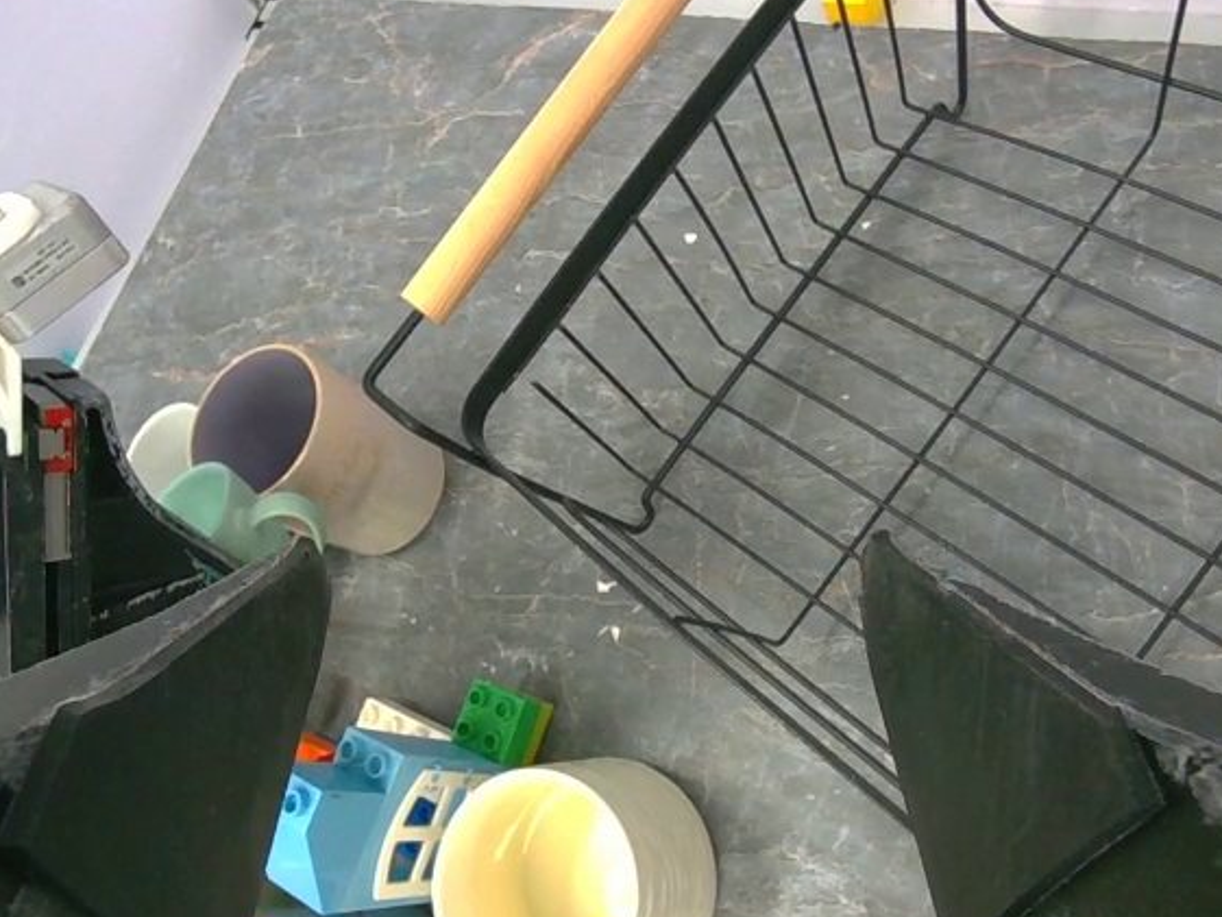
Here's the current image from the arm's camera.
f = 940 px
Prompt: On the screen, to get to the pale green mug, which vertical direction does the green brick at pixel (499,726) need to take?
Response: up

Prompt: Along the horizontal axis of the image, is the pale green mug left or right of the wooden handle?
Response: left

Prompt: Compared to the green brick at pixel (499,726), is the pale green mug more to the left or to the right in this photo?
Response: left

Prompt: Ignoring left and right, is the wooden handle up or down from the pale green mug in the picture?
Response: up

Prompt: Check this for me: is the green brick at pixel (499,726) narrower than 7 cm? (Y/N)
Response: Y

